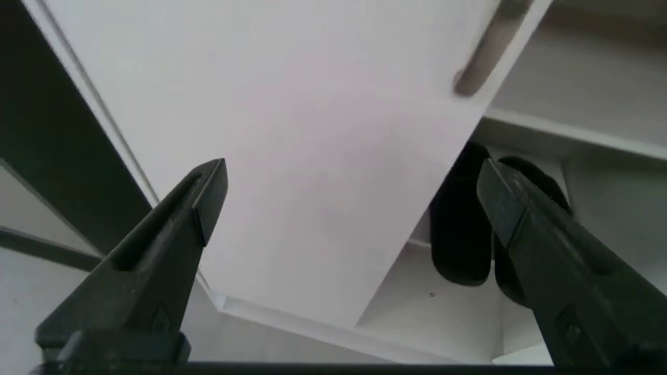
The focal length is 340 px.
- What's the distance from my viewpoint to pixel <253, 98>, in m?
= 0.237
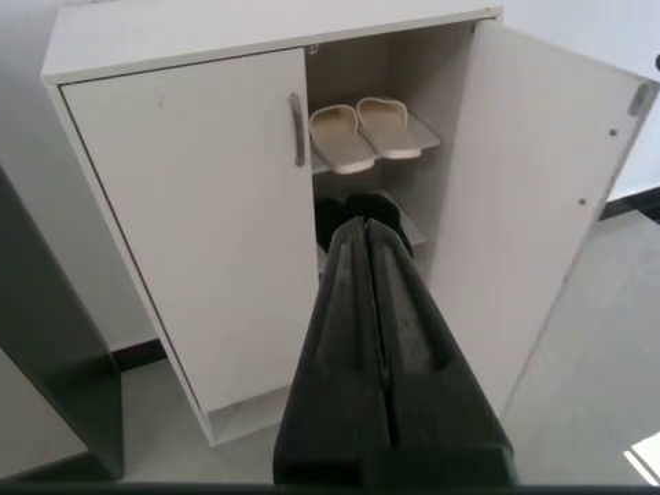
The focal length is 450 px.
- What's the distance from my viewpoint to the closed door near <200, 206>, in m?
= 0.597
